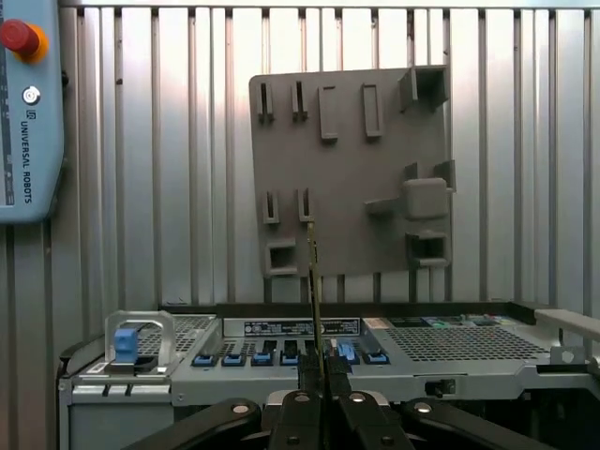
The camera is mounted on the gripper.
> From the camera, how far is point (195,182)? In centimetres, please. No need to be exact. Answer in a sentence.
The range from the camera to point (195,182) is 40 centimetres.
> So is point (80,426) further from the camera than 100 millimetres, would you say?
yep
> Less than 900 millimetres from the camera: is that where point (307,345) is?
yep
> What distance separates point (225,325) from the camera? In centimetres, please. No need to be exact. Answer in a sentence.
In camera coordinates, point (225,325) has a depth of 38 centimetres.
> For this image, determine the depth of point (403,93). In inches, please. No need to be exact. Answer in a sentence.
The range from the camera to point (403,93) is 15 inches.
